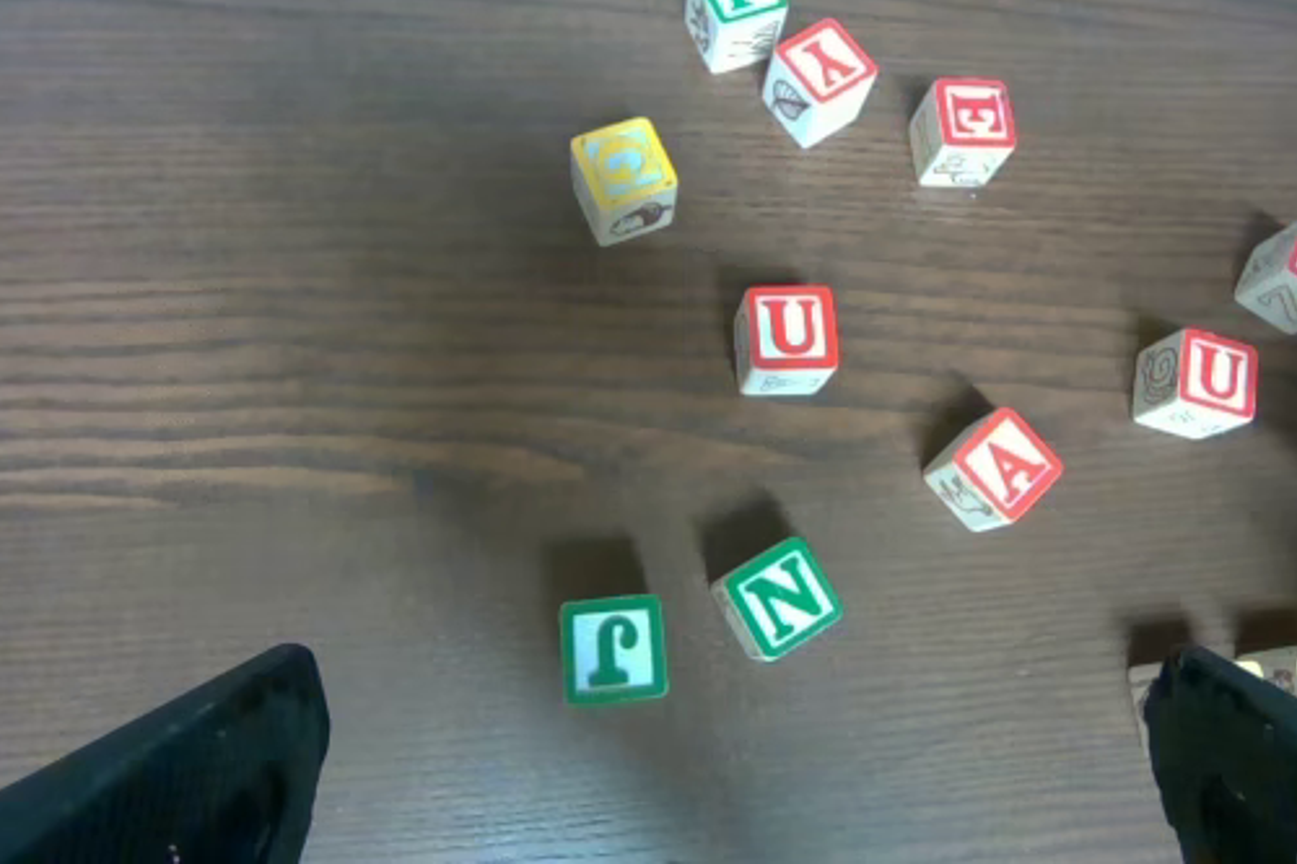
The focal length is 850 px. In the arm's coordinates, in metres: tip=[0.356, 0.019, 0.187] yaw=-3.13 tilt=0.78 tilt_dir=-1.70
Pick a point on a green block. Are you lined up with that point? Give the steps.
Green block: at (610, 626)
Spot straight below the gripper: (643, 681)
Offset right in the picture: about -0.011 m
Offset up in the picture: about 0.015 m
Picture right, in the arm's axes = (cos(yaw), sin(yaw)) = (cos(-3.13), sin(-3.13)) = (-1.000, -0.012)
Picture up, in the arm's axes = (-sin(yaw), cos(yaw)) = (0.012, -1.000)
Move = offset right * picture right + offset up * picture up = -0.011 * (-1.000, -0.012) + 0.015 * (0.012, -1.000) = (0.011, -0.015) m
Goal = tip + move = (0.356, 0.019) + (0.011, -0.015) = (0.367, 0.004) m
Length of the move = sqrt(0.011^2 + (-0.015)^2) = 0.019 m
Lined up (within 0.02 m)? 0.019 < 0.02, so yes
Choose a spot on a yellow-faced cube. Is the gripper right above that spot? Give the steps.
Yellow-faced cube: at (623, 164)
Spot straight below the gripper: (643, 681)
Offset right in the picture: about -0.015 m
Offset up in the picture: about 0.172 m
Picture right, in the arm's axes = (cos(yaw), sin(yaw)) = (cos(-3.13), sin(-3.13)) = (-1.000, -0.012)
Picture up, in the arm's axes = (-sin(yaw), cos(yaw)) = (0.012, -1.000)
Move = offset right * picture right + offset up * picture up = -0.015 * (-1.000, -0.012) + 0.172 * (0.012, -1.000) = (0.017, -0.172) m
Goal = tip + move = (0.356, 0.019) + (0.017, -0.172) = (0.373, -0.153) m
Length of the move = sqrt(0.017^2 + (-0.172)^2) = 0.173 m
Lined up (within 0.02 m)? 0.173 >= 0.02, so no
